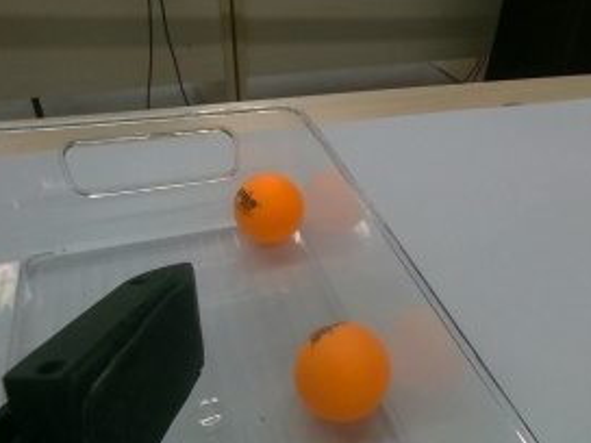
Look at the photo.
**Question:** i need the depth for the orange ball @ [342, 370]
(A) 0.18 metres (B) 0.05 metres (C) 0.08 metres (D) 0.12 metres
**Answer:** (A)

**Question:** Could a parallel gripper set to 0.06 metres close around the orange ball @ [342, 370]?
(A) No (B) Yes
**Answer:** (B)

